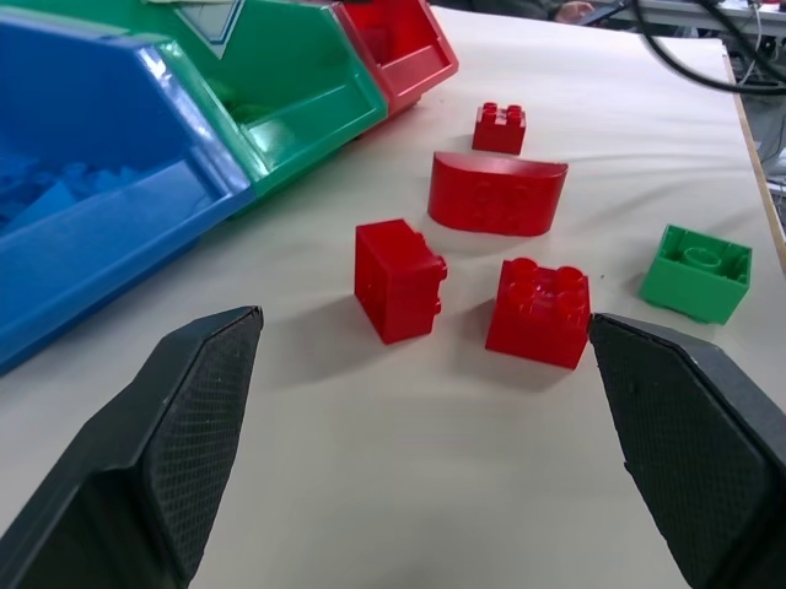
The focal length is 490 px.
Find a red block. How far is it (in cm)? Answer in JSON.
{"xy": [399, 275], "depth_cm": 15.6}
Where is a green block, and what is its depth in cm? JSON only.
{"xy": [696, 279], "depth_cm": 17.9}
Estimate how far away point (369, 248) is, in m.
0.167
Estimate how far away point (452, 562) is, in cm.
11.1
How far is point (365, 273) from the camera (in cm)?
17.6
